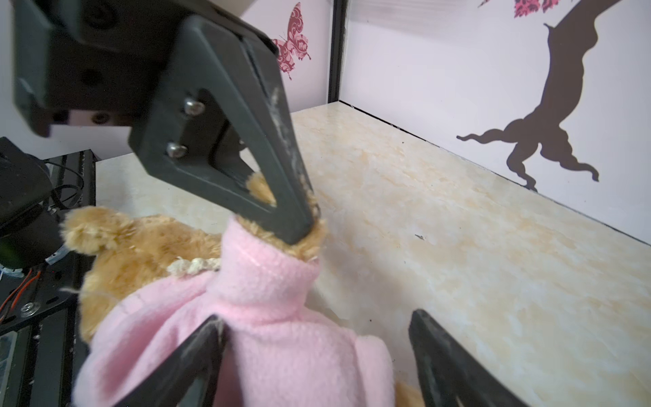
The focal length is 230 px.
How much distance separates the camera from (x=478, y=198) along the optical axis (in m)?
0.443

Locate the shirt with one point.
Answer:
(282,345)

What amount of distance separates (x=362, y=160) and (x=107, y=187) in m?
0.517

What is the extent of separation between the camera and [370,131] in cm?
65.2

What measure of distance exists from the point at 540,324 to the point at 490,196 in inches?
9.36

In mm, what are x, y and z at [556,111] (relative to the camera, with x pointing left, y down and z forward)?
(-468, -147, 442)

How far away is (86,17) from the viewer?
0.204ft

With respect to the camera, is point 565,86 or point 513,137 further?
point 513,137

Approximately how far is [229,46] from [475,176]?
56.4 cm

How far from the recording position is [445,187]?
466 mm

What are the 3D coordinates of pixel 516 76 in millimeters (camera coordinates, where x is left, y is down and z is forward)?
(-414, -225, 470)

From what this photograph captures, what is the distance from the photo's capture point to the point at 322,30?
0.736 m

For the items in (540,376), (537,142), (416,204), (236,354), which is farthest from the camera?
(537,142)

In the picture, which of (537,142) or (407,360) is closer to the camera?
(407,360)

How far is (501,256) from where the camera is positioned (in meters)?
0.342

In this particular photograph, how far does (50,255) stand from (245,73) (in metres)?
0.394

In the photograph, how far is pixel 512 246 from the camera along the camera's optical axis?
1.168 ft

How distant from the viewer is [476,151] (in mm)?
562
